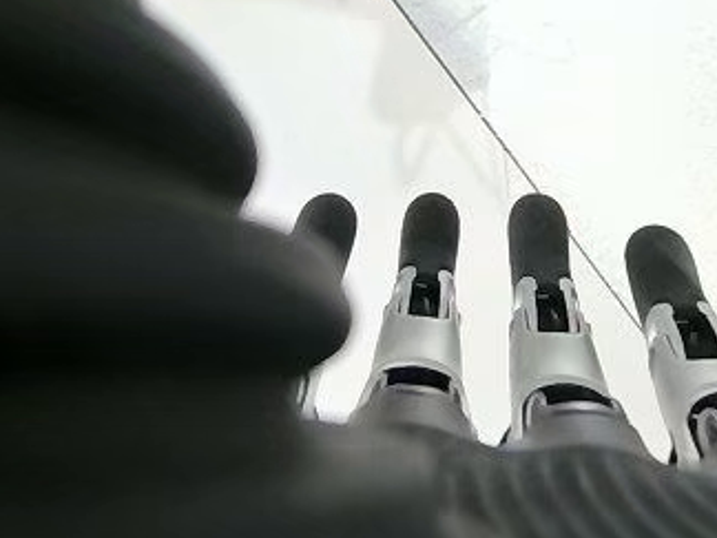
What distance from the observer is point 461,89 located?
0.660m

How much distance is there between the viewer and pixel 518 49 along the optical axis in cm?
62.1

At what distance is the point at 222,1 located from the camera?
41.0cm

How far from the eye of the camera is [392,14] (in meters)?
0.590

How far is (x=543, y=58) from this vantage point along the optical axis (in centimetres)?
62.0

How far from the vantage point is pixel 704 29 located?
1.882 ft

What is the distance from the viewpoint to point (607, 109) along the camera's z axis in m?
0.635

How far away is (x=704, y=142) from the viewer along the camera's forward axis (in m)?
0.635
